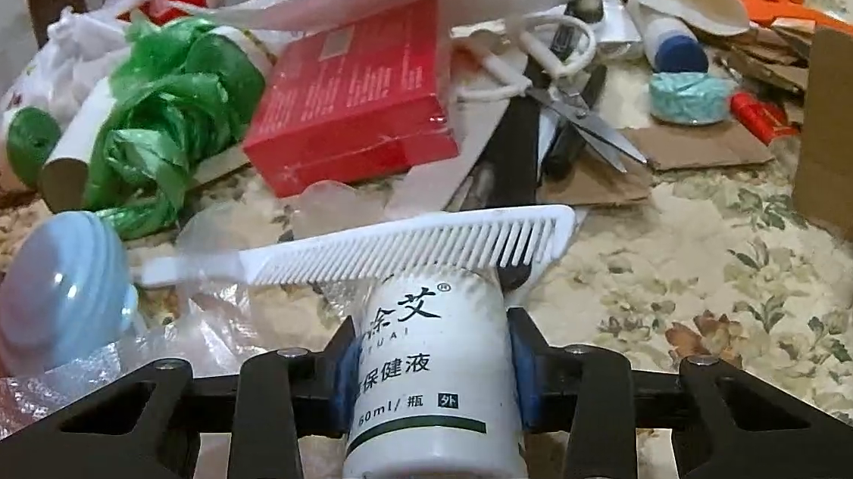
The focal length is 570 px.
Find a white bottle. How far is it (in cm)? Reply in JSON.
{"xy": [436, 405], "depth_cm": 9.9}
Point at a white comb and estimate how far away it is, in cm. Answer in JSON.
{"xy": [524, 234], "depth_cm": 14.2}
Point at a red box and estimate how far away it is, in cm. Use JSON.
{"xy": [352, 104], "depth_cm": 23.0}
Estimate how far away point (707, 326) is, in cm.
16.3
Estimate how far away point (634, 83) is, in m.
0.310
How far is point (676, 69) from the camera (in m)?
0.293
